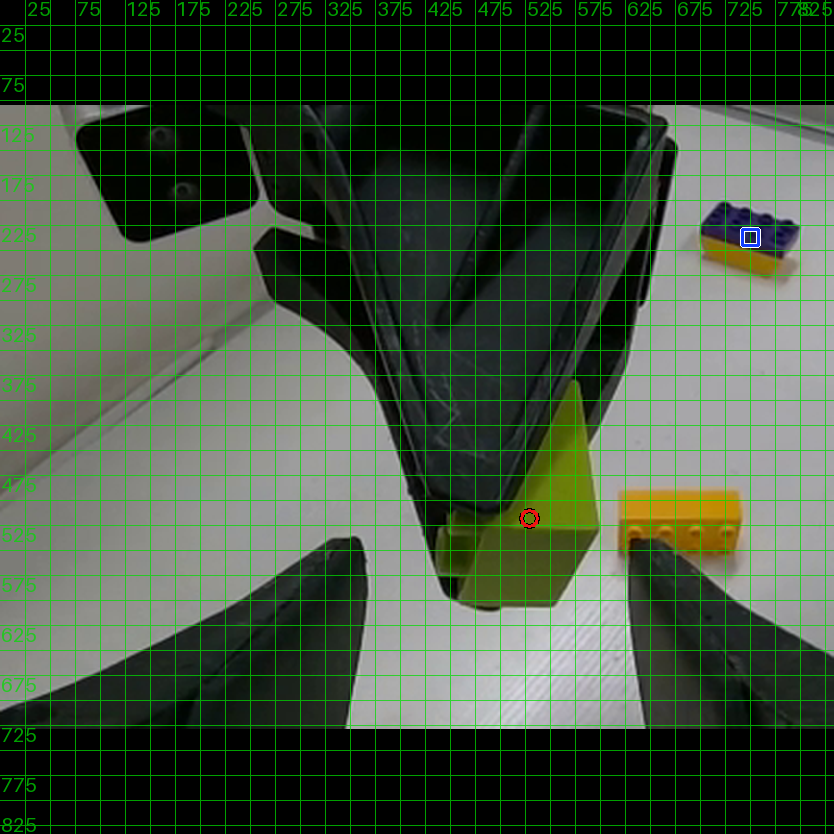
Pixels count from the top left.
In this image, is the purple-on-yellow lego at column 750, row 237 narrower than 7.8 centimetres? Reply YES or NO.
YES
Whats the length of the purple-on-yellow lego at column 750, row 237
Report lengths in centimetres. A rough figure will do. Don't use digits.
seven centimetres
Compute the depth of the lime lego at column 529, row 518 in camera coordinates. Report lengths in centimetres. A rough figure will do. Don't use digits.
fourteen centimetres
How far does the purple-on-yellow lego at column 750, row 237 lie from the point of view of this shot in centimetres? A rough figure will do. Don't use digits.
sixty centimetres
